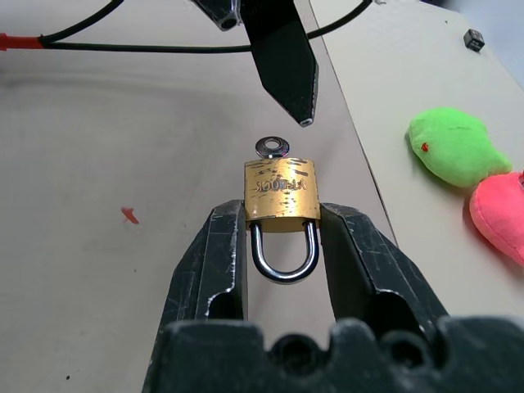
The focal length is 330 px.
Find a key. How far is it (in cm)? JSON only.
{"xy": [270, 147], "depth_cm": 11.9}
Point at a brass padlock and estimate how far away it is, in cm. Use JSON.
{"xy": [280, 191], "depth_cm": 10.0}
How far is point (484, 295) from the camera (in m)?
0.270
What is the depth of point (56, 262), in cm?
18.7
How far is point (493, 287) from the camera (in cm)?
27.7
